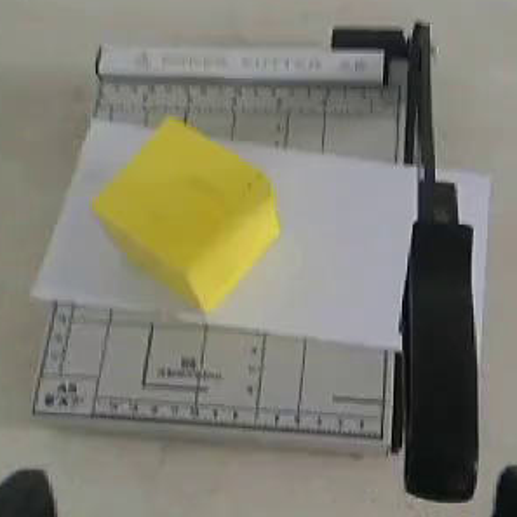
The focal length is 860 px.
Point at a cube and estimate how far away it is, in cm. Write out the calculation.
Pixel: (188, 209)
Edges: (132, 159), (252, 265)
Size in the image = √((252 − 132)² + (265 − 159)²) = 160 px
Physical size ≈ 7.9 cm
Distance = focal length × physical size ÷ size in the image = 860 × 7.9 ÷ 160 = 42.5 cm
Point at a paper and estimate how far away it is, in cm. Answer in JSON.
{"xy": [328, 282], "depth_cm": 43.5}
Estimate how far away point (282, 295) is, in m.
0.435
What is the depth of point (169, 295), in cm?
44.1
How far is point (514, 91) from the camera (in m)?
0.509
